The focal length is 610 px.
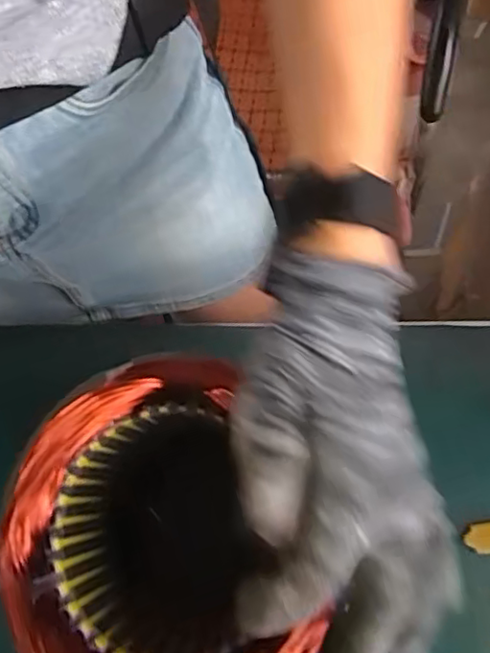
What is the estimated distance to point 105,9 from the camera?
0.294 m

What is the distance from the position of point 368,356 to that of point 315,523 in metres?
0.072

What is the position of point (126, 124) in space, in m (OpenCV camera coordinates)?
(-0.076, -0.130, 0.376)

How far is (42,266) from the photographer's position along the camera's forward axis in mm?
438

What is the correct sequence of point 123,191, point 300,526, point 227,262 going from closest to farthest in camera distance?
point 300,526 → point 123,191 → point 227,262

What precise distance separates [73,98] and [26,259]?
13.7 cm

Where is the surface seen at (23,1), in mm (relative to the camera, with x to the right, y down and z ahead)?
(-91, -133, 234)

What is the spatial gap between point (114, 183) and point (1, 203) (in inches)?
3.46

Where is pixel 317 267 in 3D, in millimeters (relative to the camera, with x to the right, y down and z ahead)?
(32, -27, 266)

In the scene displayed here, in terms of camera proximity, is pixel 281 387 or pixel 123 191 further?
pixel 123 191

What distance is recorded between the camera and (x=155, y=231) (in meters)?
0.477

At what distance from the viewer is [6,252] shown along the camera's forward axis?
0.405 metres

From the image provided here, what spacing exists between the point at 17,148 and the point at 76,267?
14.5 centimetres

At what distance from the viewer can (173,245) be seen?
49.5cm

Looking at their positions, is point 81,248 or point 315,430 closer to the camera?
point 315,430

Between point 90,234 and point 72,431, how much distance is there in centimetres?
20.7

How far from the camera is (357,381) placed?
253 millimetres

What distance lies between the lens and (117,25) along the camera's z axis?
30.1cm

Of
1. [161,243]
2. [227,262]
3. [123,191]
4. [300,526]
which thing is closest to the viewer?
[300,526]

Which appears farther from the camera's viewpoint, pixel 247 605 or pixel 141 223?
pixel 141 223

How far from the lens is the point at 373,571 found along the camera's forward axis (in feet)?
0.800

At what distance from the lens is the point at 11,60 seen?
269 mm

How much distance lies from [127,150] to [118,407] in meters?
0.197
